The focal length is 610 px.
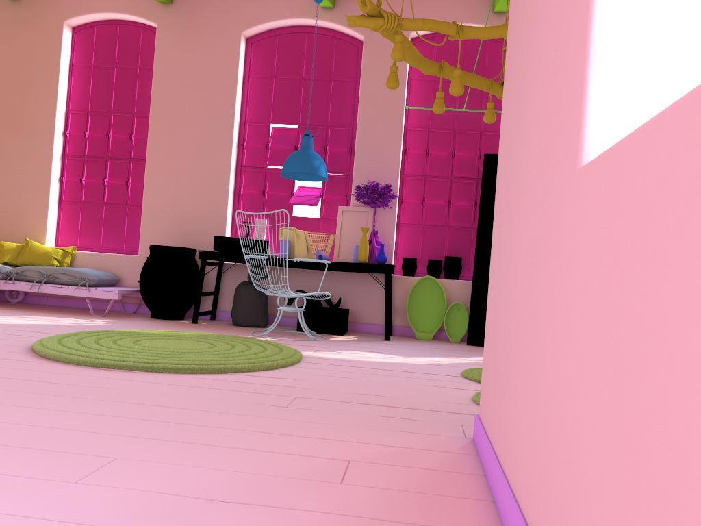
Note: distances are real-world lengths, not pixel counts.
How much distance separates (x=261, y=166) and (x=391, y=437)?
5544 mm

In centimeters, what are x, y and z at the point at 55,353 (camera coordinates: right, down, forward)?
(-184, 52, 378)

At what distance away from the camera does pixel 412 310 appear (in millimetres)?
7022

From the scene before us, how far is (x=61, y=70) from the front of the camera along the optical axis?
7.71m

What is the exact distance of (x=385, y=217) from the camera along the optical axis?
718 centimetres

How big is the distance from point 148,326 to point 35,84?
3856 mm

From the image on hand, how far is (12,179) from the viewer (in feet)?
25.3

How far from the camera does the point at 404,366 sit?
470 cm

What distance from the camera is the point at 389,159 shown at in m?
7.19

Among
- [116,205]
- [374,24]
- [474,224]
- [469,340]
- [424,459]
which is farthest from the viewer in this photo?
[116,205]

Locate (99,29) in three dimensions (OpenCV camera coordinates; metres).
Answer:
(-3.24, -3.10, 7.85)

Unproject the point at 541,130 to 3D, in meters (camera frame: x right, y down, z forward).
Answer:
(0.52, -0.38, 1.65)

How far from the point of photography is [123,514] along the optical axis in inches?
62.9

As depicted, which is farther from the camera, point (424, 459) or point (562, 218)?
point (424, 459)

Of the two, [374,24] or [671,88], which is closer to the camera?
[671,88]

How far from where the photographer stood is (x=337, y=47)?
24.6 feet

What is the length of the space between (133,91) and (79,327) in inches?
141

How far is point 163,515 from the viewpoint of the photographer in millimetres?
1607

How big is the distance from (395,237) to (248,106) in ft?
8.13

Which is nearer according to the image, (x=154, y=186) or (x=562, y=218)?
(x=562, y=218)

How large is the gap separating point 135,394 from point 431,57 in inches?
228

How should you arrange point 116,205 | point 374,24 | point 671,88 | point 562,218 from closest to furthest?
point 671,88
point 562,218
point 374,24
point 116,205

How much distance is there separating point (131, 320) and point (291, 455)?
4865 mm
